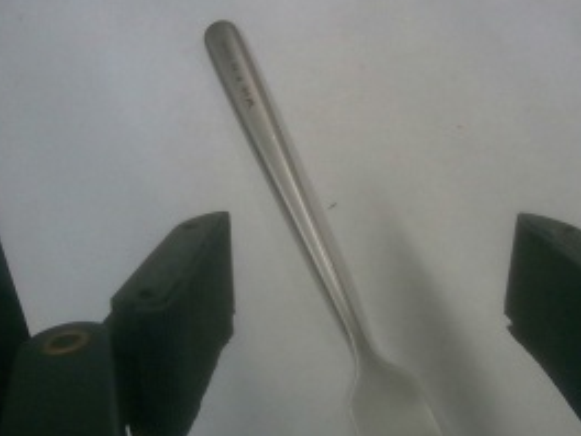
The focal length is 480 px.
Checking the surface at (106, 417) against the surface at (549, 97), the one with less depth is the surface at (106, 417).
A straight line from the surface at (60, 318) to the surface at (106, 417) would be 128 millimetres long.
Given the surface at (329, 67) and the surface at (491, 382), the farther one from the lens is the surface at (329, 67).
Taking depth into account, the surface at (216, 91) and the surface at (329, 67) are 41 millimetres apart.
